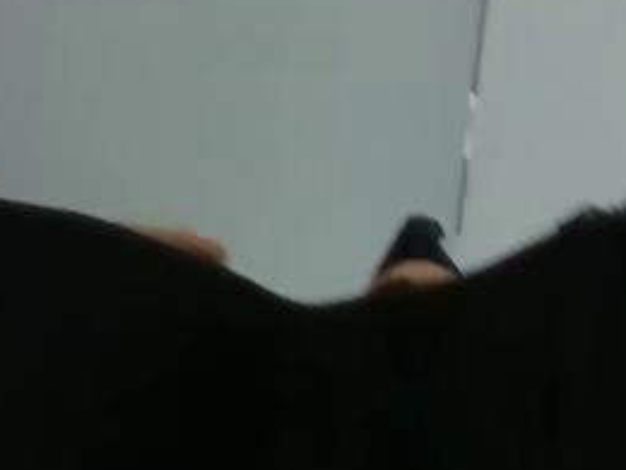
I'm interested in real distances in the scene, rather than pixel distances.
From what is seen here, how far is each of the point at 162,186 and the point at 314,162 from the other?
0.393 ft

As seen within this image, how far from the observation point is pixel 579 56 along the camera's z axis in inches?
32.33

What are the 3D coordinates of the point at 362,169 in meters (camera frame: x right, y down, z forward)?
(0.025, -0.034, 0.766)

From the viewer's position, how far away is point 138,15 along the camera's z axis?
0.596 metres

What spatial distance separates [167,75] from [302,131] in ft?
0.366

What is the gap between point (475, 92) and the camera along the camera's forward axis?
851mm

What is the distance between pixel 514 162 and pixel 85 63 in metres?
0.334

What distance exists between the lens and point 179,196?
0.635m

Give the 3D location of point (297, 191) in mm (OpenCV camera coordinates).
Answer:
(-8, -21, 714)

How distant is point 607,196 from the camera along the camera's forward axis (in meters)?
0.812

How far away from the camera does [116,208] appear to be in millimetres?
598

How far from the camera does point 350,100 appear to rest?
74.5 cm

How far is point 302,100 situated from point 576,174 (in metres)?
0.189

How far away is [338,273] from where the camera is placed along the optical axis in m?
0.758

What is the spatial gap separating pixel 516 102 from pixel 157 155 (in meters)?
0.285

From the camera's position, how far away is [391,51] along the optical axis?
2.541 feet

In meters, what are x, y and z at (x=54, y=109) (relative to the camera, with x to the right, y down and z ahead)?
(-0.099, -0.048, 0.559)

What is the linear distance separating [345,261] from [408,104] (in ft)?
0.315
